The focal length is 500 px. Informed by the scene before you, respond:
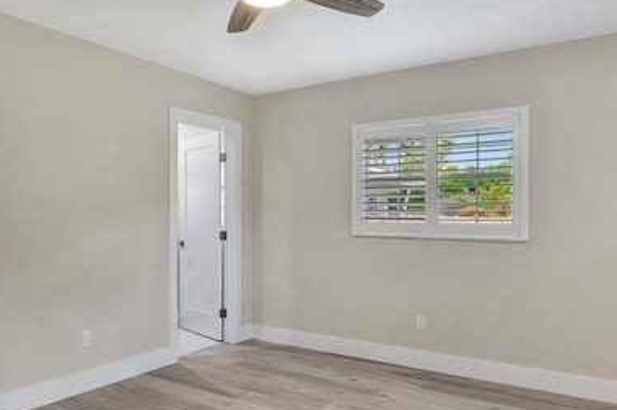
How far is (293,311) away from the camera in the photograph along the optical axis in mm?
5156

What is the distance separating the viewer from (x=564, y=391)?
3.93 metres

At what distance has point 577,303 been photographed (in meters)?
3.92

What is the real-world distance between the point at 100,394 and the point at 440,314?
9.34 ft

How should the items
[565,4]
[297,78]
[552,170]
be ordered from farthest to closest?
[297,78] → [552,170] → [565,4]

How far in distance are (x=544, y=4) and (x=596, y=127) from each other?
1.10 metres

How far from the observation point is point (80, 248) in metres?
3.58

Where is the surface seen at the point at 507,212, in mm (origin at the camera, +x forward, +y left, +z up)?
(4155, -1544, -64)

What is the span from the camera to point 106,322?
12.4ft

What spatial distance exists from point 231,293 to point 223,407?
73.5 inches

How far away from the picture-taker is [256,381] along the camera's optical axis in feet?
13.1

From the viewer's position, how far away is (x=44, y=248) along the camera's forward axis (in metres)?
3.32

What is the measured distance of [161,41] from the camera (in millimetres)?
3692

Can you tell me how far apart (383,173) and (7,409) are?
354cm

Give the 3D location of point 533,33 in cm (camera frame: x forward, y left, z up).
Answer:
(381, -158, 122)

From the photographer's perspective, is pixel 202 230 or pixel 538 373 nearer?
pixel 538 373

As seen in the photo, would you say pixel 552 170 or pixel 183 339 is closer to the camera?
pixel 552 170

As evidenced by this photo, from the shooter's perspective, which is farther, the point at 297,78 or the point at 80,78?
the point at 297,78

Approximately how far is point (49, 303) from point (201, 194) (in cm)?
241

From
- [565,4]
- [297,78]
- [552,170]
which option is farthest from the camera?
[297,78]

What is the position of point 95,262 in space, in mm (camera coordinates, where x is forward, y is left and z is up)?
(3687, 1659, -448)

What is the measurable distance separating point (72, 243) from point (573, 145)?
3786 millimetres

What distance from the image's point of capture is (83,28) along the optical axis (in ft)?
11.2
